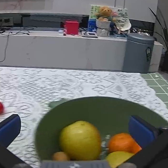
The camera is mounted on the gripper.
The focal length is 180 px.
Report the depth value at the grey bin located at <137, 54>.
1.46 m.
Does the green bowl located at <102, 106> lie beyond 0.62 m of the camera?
Nope.
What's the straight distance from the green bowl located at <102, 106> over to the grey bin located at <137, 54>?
1.26 m.
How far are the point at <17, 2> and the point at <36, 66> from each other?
0.70 m.
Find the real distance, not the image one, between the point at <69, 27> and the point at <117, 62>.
0.59 m.
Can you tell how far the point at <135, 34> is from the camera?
1.51 m.
